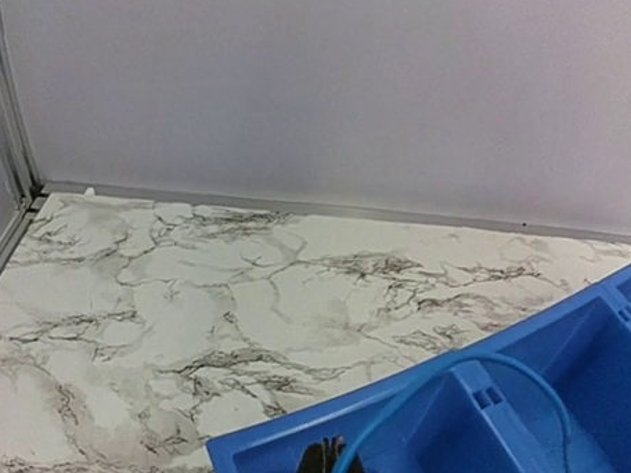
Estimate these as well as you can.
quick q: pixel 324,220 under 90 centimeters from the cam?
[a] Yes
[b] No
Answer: [a]
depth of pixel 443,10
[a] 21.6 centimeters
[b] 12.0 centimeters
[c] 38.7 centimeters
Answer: [c]
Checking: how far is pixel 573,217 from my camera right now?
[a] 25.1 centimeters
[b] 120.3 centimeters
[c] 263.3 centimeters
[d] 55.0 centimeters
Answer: [d]
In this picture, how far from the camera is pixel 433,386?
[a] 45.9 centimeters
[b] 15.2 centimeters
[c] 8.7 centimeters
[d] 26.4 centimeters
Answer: [d]
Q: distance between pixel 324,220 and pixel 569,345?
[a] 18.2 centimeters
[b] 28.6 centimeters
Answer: [b]
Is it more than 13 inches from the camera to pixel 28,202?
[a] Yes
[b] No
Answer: [a]
